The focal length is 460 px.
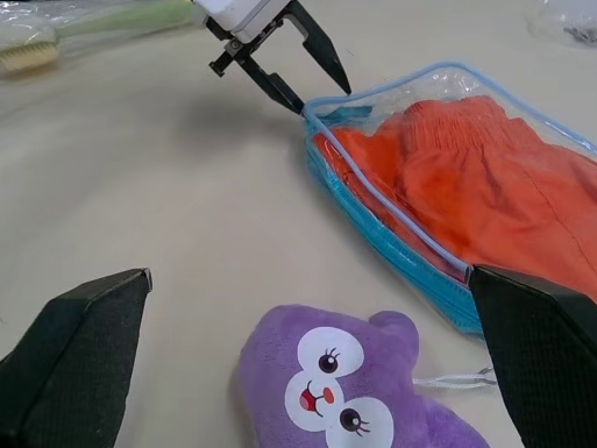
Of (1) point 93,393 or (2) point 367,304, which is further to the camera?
(2) point 367,304

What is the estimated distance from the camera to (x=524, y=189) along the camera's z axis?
0.29m

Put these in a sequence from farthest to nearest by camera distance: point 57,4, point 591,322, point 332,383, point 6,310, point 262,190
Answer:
point 57,4 → point 262,190 → point 6,310 → point 332,383 → point 591,322

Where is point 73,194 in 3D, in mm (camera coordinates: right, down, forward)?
(-163, -21, 329)

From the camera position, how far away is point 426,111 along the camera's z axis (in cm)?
33.6

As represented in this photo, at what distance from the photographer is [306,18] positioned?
321 millimetres

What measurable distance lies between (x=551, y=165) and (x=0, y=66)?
0.46 meters

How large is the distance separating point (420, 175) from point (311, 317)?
0.14 metres

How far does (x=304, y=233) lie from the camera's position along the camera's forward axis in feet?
0.98

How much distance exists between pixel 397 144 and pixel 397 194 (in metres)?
0.05

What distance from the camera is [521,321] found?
80mm

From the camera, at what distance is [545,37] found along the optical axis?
2.046ft

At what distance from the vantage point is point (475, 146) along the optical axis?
31.6cm

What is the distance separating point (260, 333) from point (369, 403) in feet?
0.18

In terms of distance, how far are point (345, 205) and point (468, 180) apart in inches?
3.16

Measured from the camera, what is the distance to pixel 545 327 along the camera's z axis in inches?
2.86

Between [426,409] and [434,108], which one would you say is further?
[434,108]

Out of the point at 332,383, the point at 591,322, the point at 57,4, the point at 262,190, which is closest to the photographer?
the point at 591,322

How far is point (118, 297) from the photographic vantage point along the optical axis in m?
0.08

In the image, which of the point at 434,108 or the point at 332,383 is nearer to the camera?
the point at 332,383

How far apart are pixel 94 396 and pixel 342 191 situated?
0.24 m

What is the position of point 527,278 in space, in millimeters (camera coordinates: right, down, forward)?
(43, 10, 86)

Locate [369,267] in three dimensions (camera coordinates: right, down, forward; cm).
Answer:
(4.3, 2.6, 27.9)
